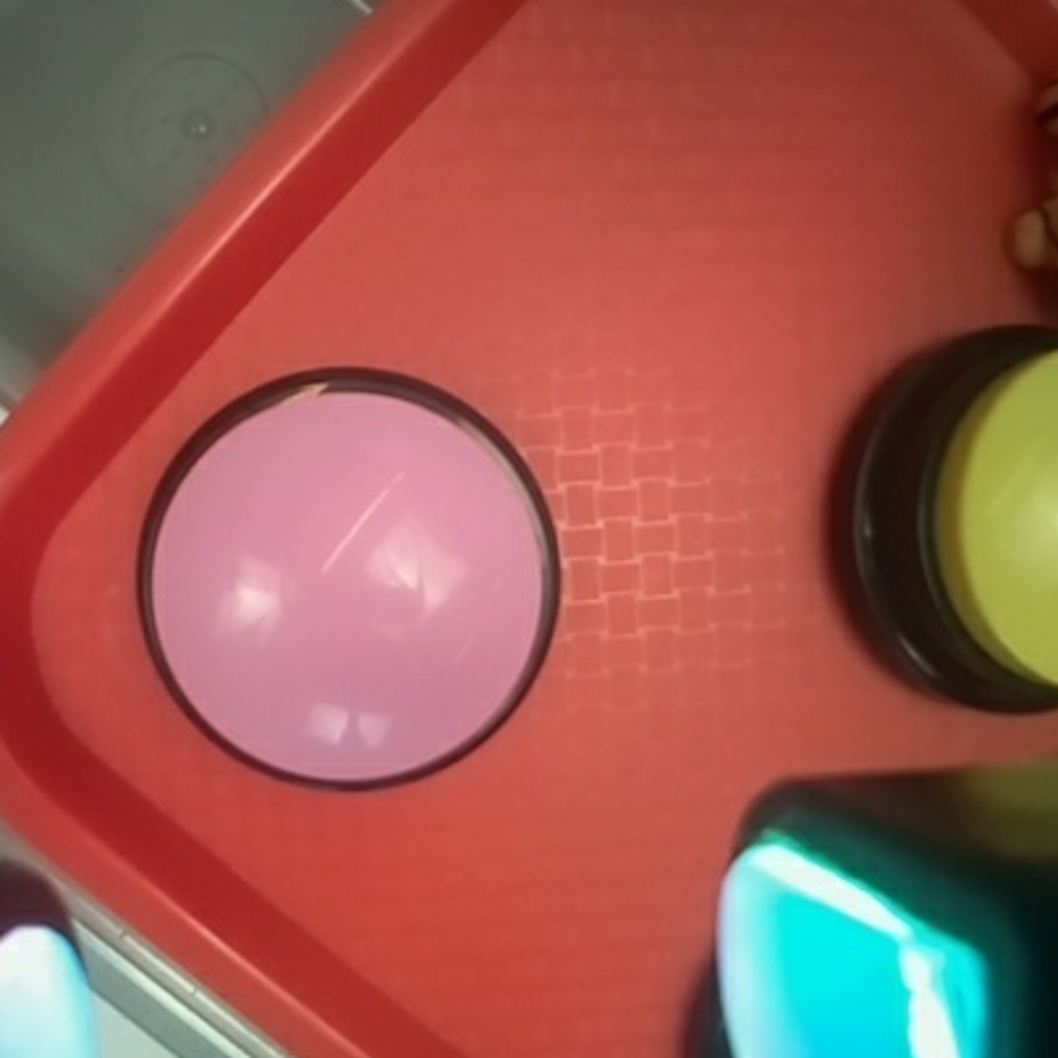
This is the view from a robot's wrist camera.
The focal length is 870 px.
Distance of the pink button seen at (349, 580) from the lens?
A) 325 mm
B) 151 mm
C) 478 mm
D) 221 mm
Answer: B
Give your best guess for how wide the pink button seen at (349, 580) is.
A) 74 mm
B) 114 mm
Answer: A
